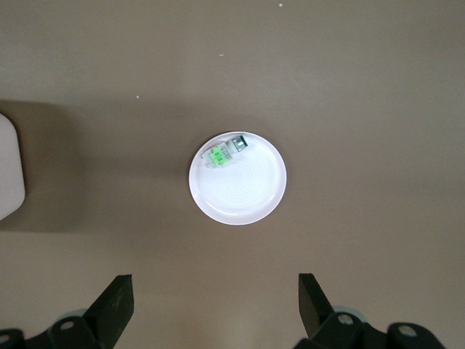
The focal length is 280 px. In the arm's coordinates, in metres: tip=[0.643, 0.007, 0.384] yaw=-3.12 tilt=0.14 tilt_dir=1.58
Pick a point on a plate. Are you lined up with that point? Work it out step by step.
Plate: at (237, 193)
Spot straight below the gripper: (226, 158)
Offset right in the picture ≈ 0.021 m
Offset up in the picture ≈ -0.076 m
Picture right, in the arm's axes = (cos(yaw), sin(yaw)) = (cos(-3.12), sin(-3.12)) = (-1.000, -0.022)
Picture up, in the arm's axes = (-sin(yaw), cos(yaw)) = (0.022, -1.000)
Move = offset right × picture right + offset up × picture up = 0.021 × (-1.000, -0.022) + (-0.076) × (0.022, -1.000) = (-0.023, 0.076) m
New position = tip + move = (0.643, 0.007) + (-0.023, 0.076) = (0.620, 0.083) m
Length of the move = √((-0.023)² + 0.076²) = 0.079 m
Lined up (within 0.02 m)? 0.079 ≥ 0.02, so no
